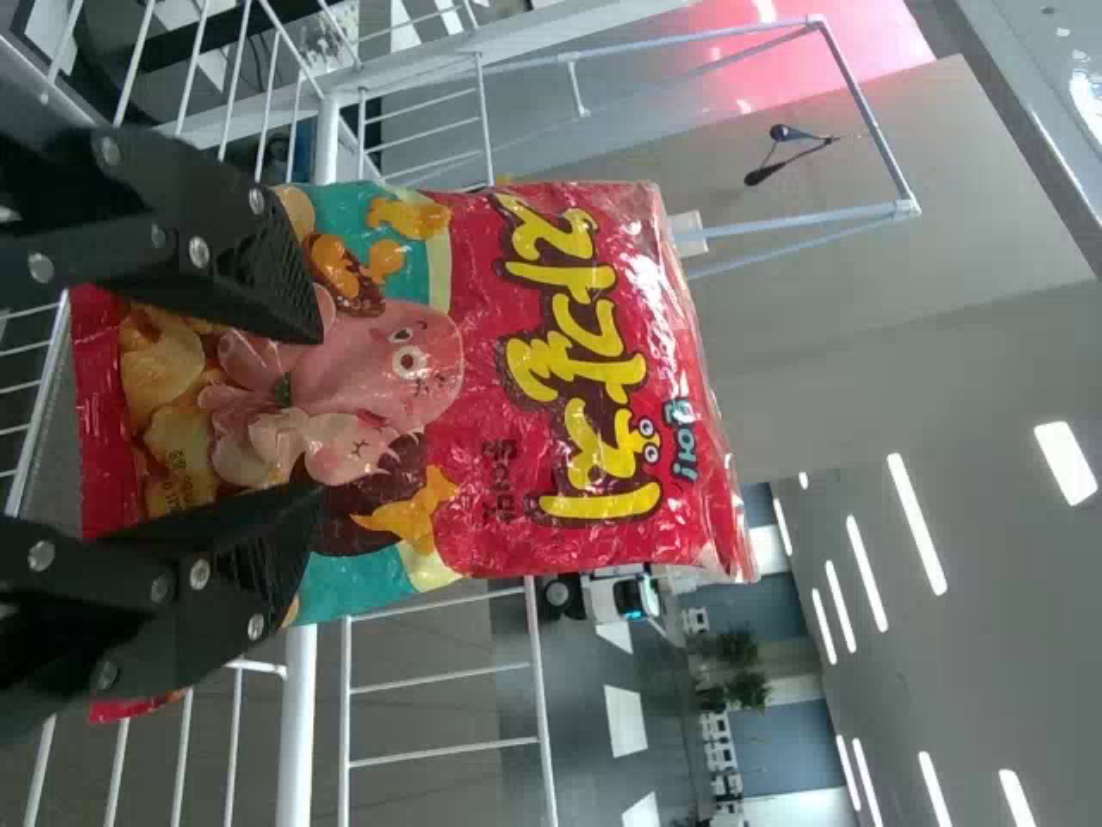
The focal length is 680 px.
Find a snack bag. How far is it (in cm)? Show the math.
Pixel: (503, 414)
Edge pixels: (81, 425), (704, 365)
Span in pixels = sqrt((704 - 81)^2 + (425 - 365)^2) = 626 px
Physical span ≈ 20.6 cm
Distance = focal length * physical span / span in pixels = 680 * 20.6 / 626 = 22.4 cm
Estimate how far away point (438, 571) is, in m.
0.214
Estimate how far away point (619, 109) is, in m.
1.705
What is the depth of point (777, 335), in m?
1.385
